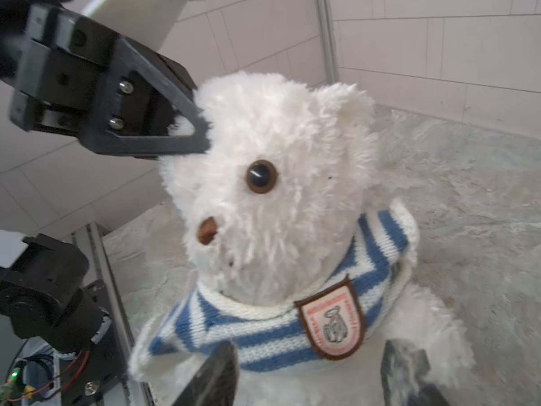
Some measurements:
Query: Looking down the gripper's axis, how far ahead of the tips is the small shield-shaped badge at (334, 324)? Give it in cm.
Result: 3.8 cm
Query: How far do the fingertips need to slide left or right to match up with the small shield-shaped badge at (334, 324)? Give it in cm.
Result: right by 1.6 cm
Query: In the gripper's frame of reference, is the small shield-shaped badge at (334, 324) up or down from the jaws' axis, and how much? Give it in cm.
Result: down by 3.2 cm
